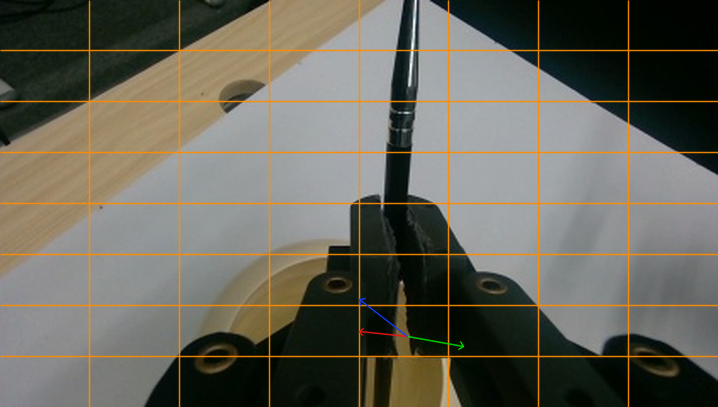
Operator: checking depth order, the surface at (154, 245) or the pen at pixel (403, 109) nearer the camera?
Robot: Going with the pen at pixel (403, 109).
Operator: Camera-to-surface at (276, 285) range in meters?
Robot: It's about 0.155 meters away.
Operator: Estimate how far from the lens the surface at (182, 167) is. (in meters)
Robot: Approximately 0.262 meters.
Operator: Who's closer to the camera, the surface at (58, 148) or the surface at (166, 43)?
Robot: The surface at (58, 148) sits closer.
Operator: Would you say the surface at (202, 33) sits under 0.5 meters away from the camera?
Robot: No.
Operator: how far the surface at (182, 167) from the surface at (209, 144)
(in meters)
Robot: My estimate is 0.026 meters.
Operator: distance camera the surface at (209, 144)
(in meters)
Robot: The depth is 0.275 meters.
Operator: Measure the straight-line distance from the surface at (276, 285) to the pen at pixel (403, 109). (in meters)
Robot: About 0.097 meters.
